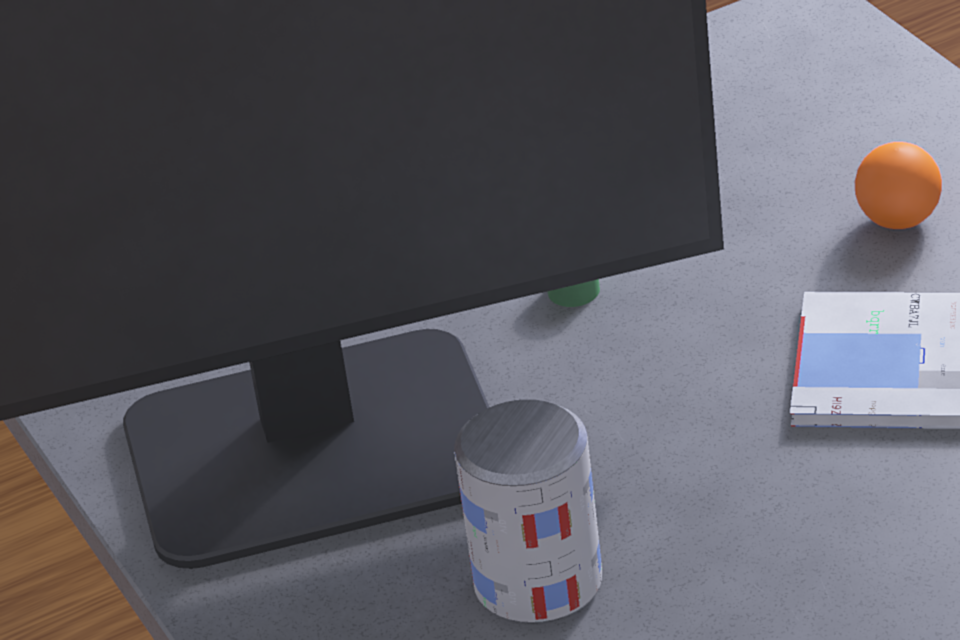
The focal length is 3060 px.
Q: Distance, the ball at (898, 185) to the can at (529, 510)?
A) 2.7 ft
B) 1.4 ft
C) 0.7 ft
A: B)
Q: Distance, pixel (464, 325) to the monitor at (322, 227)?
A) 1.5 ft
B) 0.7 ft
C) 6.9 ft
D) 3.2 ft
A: B)
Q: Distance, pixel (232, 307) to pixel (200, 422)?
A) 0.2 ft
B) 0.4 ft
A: B)
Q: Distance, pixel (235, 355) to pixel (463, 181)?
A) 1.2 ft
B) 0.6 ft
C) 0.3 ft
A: B)
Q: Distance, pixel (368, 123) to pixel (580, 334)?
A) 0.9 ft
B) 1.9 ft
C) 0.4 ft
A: A)
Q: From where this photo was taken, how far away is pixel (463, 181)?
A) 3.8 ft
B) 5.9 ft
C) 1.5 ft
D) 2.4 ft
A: B)
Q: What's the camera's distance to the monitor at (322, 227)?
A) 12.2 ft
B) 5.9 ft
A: B)
